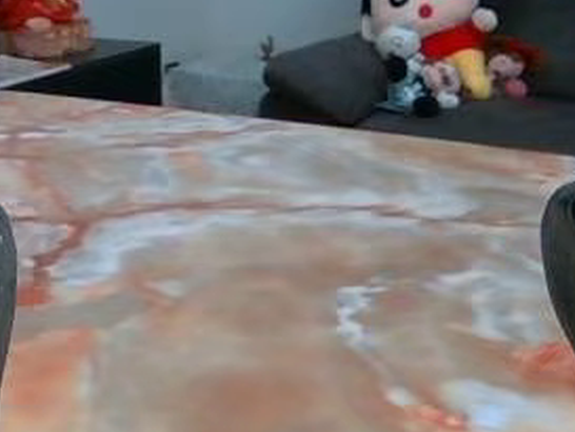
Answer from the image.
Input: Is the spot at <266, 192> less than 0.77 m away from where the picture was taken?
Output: yep
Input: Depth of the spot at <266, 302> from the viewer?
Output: Close to 42.0 cm.
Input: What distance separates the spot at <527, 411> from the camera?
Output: Its depth is about 33.1 cm.
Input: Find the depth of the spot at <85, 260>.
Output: 46.8 cm from the camera.
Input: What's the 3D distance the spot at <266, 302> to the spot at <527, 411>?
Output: About 14.0 cm, straight-line.
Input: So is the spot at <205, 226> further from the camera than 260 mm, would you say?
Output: yep
